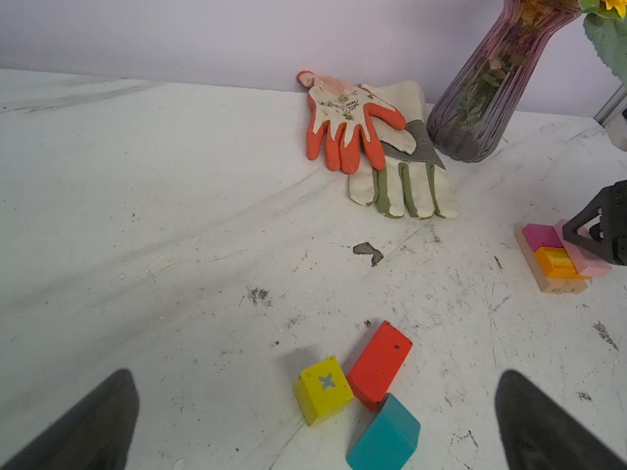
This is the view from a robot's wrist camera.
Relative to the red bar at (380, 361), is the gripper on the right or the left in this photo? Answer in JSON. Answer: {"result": "left"}
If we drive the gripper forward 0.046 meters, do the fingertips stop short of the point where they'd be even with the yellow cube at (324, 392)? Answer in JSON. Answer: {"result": true}
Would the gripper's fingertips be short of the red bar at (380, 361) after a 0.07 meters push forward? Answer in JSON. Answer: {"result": true}
